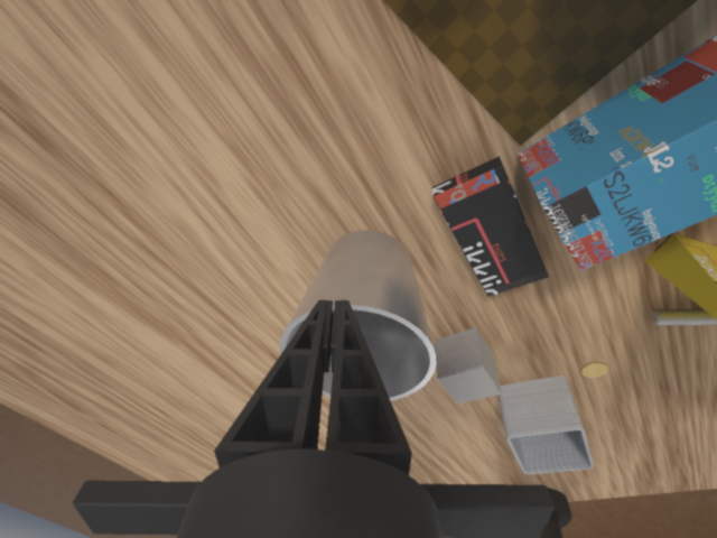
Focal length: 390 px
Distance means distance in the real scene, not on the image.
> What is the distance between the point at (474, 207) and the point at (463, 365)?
4.7 inches
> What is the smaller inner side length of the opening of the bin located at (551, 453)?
2.0 inches
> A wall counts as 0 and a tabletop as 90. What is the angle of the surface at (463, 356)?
0 deg
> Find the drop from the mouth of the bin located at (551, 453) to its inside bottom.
1.7 inches
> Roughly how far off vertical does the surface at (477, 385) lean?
90 deg
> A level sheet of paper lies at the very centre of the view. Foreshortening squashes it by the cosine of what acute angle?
41 deg
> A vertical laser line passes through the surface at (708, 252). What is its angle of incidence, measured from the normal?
90 deg
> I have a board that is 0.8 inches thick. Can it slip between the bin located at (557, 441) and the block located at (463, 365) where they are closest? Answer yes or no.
yes
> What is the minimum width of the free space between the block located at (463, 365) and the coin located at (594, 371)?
2.7 inches
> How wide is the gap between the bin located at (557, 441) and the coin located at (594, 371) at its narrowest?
0.5 inches
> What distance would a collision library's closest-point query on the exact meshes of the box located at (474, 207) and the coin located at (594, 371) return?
4.4 inches
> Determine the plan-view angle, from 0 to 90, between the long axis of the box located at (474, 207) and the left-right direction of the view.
58 deg
